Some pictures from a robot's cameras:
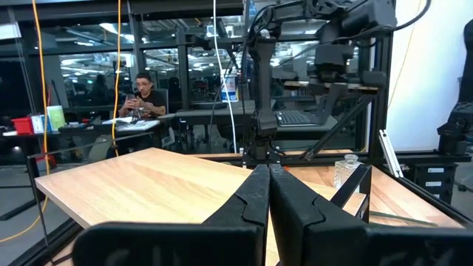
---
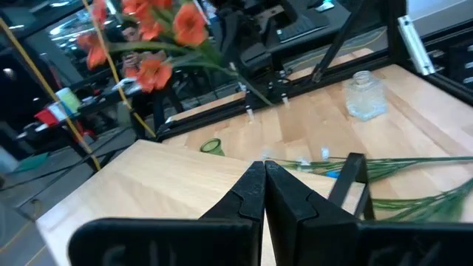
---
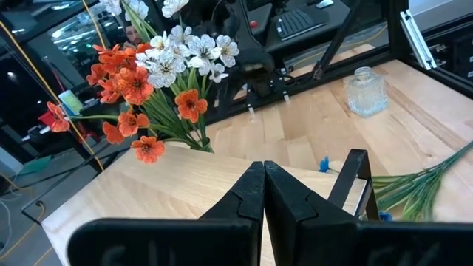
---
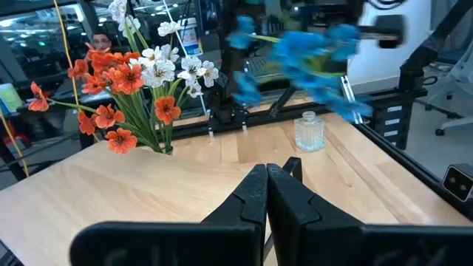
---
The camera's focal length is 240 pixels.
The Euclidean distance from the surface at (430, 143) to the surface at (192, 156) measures 1.99m.
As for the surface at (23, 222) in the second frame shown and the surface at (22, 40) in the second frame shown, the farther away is the surface at (22, 40) in the second frame shown.
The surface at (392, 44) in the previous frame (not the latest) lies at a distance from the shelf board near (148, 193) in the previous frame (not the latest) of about 0.67m.
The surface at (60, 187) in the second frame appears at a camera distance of 2.89m.
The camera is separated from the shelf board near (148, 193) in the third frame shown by 0.31m.
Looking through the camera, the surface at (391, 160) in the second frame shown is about 0.38m away.
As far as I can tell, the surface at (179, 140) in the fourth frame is 0.78m from the camera.
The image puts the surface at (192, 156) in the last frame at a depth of 0.67m.
